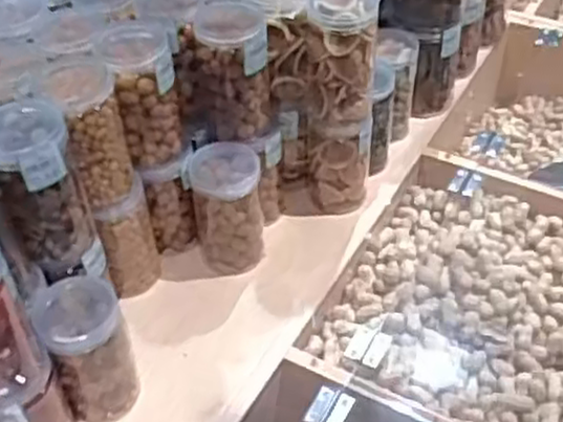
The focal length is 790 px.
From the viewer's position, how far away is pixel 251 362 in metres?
0.74

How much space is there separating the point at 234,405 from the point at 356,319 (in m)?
0.16

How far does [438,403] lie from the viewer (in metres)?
0.74

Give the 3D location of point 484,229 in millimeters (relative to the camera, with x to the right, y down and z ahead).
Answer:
(225, 21, 877)

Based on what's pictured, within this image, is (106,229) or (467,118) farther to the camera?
(467,118)

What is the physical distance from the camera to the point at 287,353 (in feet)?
2.40

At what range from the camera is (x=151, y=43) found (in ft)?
2.28

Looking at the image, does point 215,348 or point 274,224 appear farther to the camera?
point 274,224

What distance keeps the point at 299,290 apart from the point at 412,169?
23.2cm

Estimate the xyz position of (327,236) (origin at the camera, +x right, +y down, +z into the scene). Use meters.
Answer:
(0.051, 0.028, 0.870)

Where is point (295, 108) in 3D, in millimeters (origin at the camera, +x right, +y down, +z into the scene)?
(14, -108, 827)

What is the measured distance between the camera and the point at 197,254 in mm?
829

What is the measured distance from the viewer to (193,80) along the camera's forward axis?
766 millimetres

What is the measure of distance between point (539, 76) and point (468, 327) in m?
0.46

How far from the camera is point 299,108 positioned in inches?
32.69

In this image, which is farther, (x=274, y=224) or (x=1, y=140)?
(x=274, y=224)

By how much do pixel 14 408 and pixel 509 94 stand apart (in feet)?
2.68

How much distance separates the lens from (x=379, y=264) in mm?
845

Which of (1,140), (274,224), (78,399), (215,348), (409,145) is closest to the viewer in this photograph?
(1,140)

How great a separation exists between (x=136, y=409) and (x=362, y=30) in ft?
1.29

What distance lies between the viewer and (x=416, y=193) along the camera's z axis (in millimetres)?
921

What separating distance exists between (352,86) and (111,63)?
0.772ft

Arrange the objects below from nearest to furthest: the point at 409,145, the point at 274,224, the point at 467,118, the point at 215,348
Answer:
1. the point at 215,348
2. the point at 274,224
3. the point at 409,145
4. the point at 467,118
